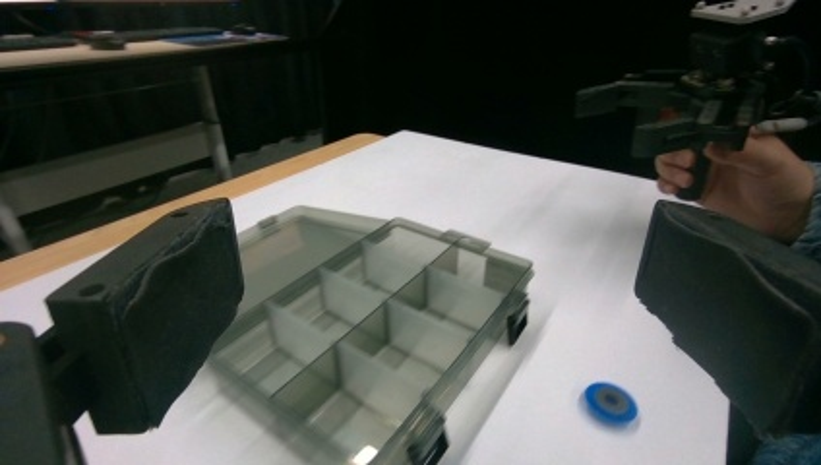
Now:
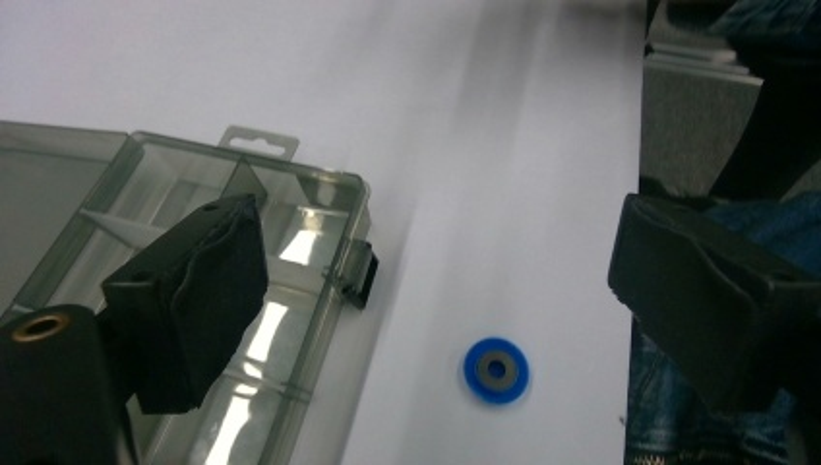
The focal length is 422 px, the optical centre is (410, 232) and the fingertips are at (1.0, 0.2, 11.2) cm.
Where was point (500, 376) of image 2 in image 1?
[614, 404]
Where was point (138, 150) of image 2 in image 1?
[390, 230]
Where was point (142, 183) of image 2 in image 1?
[377, 253]
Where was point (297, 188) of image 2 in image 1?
[482, 269]
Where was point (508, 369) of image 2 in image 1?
[620, 401]
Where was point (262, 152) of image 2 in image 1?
[468, 243]
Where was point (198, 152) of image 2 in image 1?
[428, 235]
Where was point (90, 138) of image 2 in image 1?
[358, 223]
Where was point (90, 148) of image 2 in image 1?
[359, 226]
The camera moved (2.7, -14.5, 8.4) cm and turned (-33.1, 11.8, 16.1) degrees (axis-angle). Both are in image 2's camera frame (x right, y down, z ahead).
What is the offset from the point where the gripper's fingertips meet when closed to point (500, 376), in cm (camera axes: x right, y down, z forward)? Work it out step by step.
Same point in image 1: (614, 404)
Lens distortion: small
Without the rotation = (614, 404) rotated by (33.1, -11.8, -16.1) degrees = (513, 104)
Shift in y = 104 - 376 = -272 px
Pixels from centre = 104 - 232 = -128 px
Depth = (focal length × move down - pixels from centre × move ahead) / shift = (422 × (-14.5) - (-128) × 8.4) / (-272) = (-6119 - (-1075.2)) / (-272) = -5043.8 / (-272) = 18.5 cm
Right of the camera = (x - centre x) × depth / focal length = (500 - 410) × 18.5 / 422 = 3.9 cm
Down from the camera = (y - centre y) × depth / focal length = (376 - 232) × 18.5 / 422 = 6.3 cm
Offset = (right, down, depth) - fingertips = (3.9, 6.3, 18.5) - (1.0, 0.2, 11.2) = (2.9, 6.1, 7.3) cm
If I closed now, would that point be between the fingertips? no
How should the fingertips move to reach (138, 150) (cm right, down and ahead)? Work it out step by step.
Same point in image 1: (390, 230)
Lens distortion: small
Without the rotation = (390, 230) rotated by (33.1, -11.8, -16.1) degrees = (246, -26)
Shift in y = -26 - 150 = -176 px
Pixels from centre = -26 - 232 = -258 px
Depth = (focal length × move down - pixels from centre × move ahead) / shift = (422 × (-14.5) - (-258) × 8.4) / (-176) = (-6119 - (-2167.2)) / (-176) = -3951.8 / (-176) = 22.5 cm
Right of the camera ≈ -14.7 cm
Down from the camera ≈ -4.4 cm
Offset = (right, down, depth) - fingertips = (-14.7, -4.4, 22.5) - (1.0, 0.2, 11.2) = (-15.7, -4.6, 11.3) cm
If I closed now, would that point be between the fingertips? no
